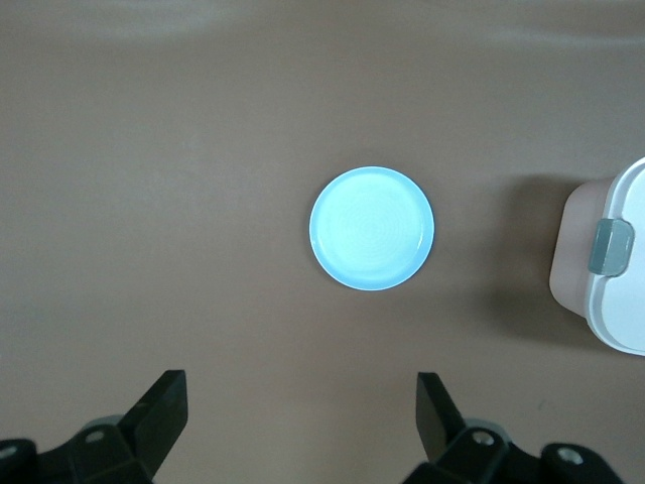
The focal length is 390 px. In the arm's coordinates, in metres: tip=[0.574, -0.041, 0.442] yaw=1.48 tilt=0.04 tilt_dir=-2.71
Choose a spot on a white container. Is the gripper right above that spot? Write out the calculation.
White container: at (599, 259)
Where the gripper would land: (325, 272)
Offset right in the image ≈ 0.320 m
Offset up in the image ≈ 0.025 m
Image right, in the arm's axes = (cos(yaw), sin(yaw)) = (cos(1.48), sin(1.48)) = (0.091, 0.996)
Image up, in the arm's axes = (-sin(yaw), cos(yaw)) = (-0.996, 0.091)
Move = offset right * image right + offset up * image up = 0.320 * (0.091, 0.996) + 0.025 * (-0.996, 0.091) = (0.004, 0.321) m
Goal = tip + move = (0.574, -0.041) + (0.004, 0.321) = (0.578, 0.280) m
Distance to move = sqrt(0.004^2 + 0.321^2) = 0.321 m
Lined up (within 0.02 m)? 0.321 >= 0.02, so no
